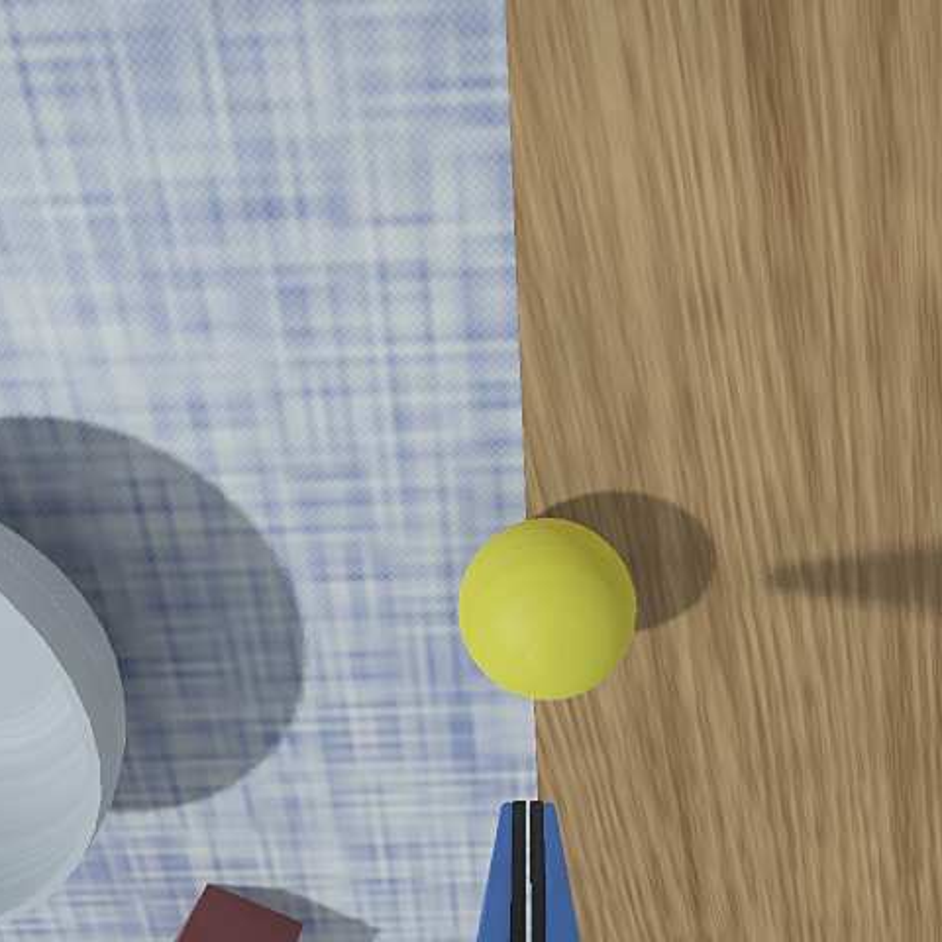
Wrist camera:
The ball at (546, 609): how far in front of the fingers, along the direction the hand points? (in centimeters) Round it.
Still 5 centimeters.
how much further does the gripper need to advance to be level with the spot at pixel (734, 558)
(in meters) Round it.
0.09 meters along the approach axis.
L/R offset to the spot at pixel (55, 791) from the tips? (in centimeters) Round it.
15 centimeters left, roughly.
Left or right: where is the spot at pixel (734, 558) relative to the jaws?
Easy: right.
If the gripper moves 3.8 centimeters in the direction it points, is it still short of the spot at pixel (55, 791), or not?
Yes.
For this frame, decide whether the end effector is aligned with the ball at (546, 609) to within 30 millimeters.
Yes.
